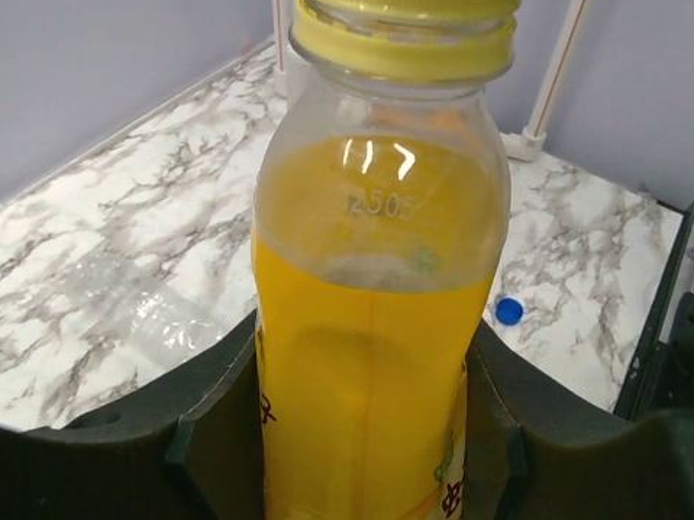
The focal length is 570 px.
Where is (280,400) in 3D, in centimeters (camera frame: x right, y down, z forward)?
(-1.1, 2.4, 9.8)

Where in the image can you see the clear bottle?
[144,307]

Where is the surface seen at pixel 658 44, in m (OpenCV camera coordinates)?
(0.401, -0.278, 0.688)

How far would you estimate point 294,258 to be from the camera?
8.4cm

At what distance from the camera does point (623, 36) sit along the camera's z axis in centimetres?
70.8

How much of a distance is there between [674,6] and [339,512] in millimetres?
766

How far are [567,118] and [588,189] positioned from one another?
0.401 ft

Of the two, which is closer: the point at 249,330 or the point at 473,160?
the point at 473,160

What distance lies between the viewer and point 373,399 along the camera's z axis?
0.091m

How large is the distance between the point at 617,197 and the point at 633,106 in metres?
0.130

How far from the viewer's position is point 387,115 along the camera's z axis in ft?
0.247

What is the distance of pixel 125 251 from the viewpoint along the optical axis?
2.204 feet

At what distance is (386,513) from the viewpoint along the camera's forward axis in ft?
0.334

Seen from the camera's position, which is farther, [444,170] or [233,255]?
[233,255]

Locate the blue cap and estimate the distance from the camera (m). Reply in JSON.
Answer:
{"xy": [509, 310], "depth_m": 0.634}

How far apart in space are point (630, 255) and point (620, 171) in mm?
190

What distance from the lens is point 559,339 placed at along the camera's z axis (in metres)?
0.621

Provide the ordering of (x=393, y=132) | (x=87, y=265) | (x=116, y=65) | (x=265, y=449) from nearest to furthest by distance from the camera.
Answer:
(x=393, y=132) < (x=265, y=449) < (x=87, y=265) < (x=116, y=65)

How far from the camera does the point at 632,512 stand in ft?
0.123
